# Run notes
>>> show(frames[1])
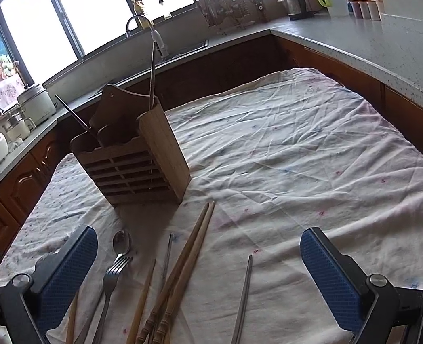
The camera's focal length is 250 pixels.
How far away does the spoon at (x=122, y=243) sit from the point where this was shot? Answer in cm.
About 31.8 cm.
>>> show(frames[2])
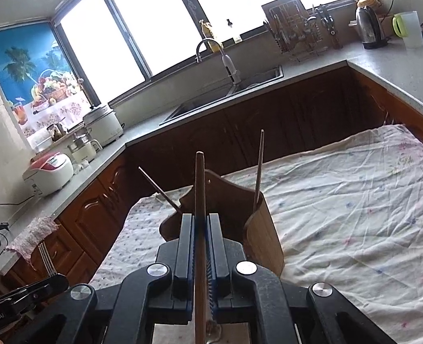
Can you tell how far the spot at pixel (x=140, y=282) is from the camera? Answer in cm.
About 7.2 cm.
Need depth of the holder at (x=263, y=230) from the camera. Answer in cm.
About 31.1 cm.
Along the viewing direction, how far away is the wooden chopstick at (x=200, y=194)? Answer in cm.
About 14.0 cm.
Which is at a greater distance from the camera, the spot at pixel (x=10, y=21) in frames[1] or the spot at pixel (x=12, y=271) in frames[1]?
The spot at pixel (x=10, y=21) in frames[1].
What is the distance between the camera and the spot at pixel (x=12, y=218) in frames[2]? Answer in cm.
About 118.6 cm.
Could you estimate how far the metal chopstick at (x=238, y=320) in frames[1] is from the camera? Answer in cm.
About 19.7 cm.
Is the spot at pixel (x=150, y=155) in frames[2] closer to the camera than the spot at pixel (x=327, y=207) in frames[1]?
No.
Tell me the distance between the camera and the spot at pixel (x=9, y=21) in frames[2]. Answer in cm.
About 135.0 cm.
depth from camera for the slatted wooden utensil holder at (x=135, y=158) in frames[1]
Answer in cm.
About 32.8 cm.
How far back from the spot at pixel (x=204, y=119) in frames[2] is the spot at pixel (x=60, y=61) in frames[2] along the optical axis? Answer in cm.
About 59.2 cm.
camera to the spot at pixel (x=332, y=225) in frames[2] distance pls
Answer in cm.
About 38.3 cm.
